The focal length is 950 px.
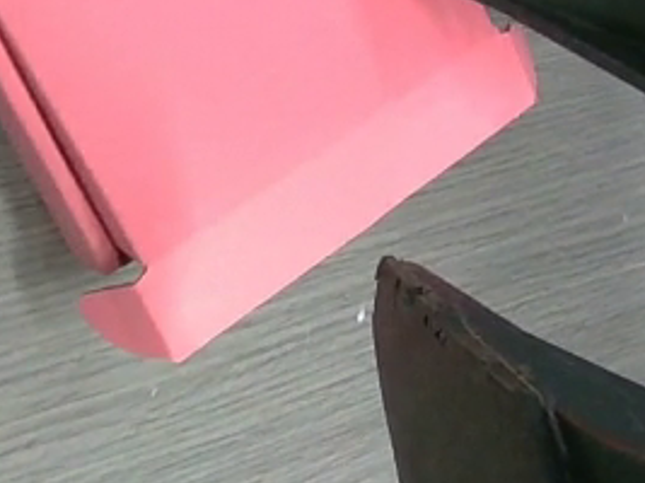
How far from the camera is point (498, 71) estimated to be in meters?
0.261

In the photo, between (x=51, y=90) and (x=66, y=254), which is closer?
(x=51, y=90)

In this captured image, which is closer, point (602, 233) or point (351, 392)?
point (351, 392)

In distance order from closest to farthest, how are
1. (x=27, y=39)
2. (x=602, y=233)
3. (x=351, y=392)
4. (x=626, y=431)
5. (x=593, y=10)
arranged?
(x=626, y=431)
(x=27, y=39)
(x=593, y=10)
(x=351, y=392)
(x=602, y=233)

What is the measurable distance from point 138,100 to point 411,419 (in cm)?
10.7

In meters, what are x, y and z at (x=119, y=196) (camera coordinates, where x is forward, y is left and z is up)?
(0.207, 0.045, 0.010)

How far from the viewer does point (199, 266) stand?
0.717 ft

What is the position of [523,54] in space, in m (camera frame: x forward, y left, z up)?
(0.266, -0.054, 0.051)

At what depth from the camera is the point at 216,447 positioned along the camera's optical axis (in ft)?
0.897

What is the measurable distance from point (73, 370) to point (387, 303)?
0.125 metres

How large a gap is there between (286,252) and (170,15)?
63 mm

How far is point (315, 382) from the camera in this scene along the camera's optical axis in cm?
29.0

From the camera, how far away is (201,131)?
21.6cm

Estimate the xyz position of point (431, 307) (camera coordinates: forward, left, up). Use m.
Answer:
(0.124, -0.013, -0.008)

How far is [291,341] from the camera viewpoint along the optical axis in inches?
11.12

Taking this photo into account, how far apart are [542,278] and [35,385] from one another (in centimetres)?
17.7

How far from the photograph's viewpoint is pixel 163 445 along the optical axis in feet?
0.865

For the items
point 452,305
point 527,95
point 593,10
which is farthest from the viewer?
point 527,95

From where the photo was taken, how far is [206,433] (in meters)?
0.271

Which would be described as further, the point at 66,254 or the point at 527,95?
the point at 527,95

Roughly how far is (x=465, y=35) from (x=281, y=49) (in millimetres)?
55

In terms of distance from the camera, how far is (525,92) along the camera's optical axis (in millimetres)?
268

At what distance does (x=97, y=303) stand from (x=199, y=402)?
2.03 inches
